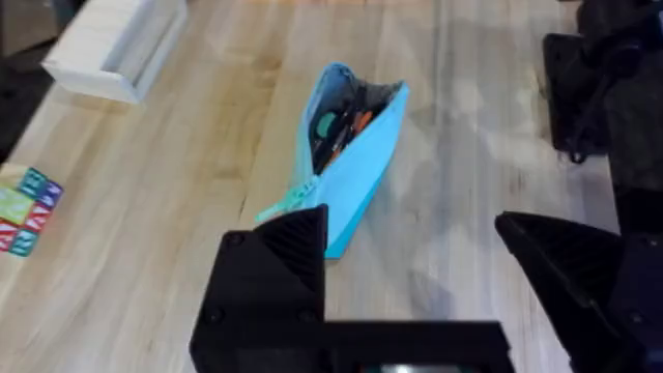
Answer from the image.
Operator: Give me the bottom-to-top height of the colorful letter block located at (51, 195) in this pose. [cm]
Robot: 2.0 cm
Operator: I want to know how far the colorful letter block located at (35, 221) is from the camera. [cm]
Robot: 43.6 cm
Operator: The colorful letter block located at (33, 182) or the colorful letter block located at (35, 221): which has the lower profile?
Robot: the colorful letter block located at (35, 221)
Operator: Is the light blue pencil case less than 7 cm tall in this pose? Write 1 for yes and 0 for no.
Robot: 0
